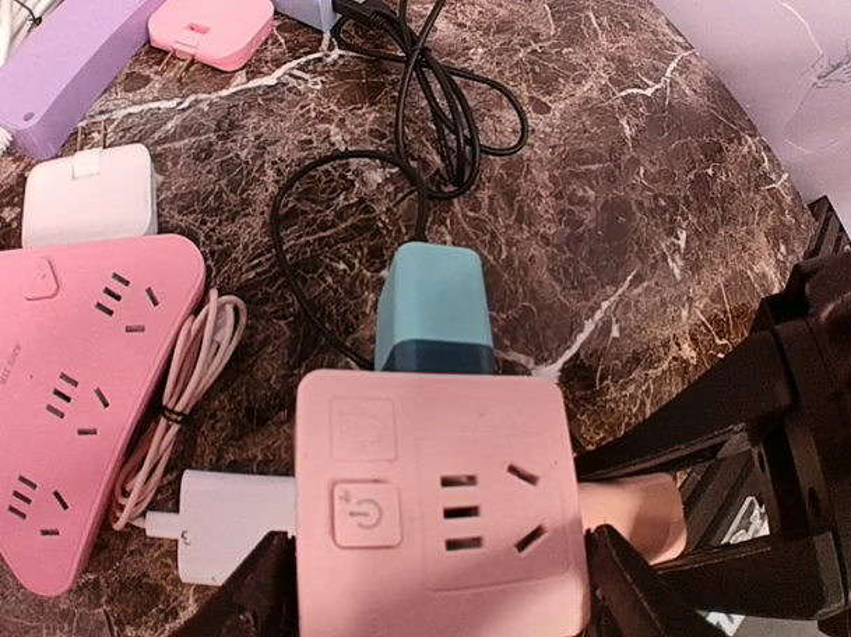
Q1. If you convert top-origin pixel y to y-up coordinates using y' = height - y, which has the smaller y', the pink adapter near (94,315) or the white plug near (228,510)?
A: the white plug
B: the pink adapter
A1. A

Q2. In 'from the camera, the pink adapter near (94,315) is on the ___ of the white plug near (228,510)', which option is incorrect, left or right?
A: right
B: left
A2. A

Q3. In the camera's view, which way would the pink adapter near (94,315) need to slide to line up with the white plug near (228,510): right or left?
A: left
B: right
A3. B

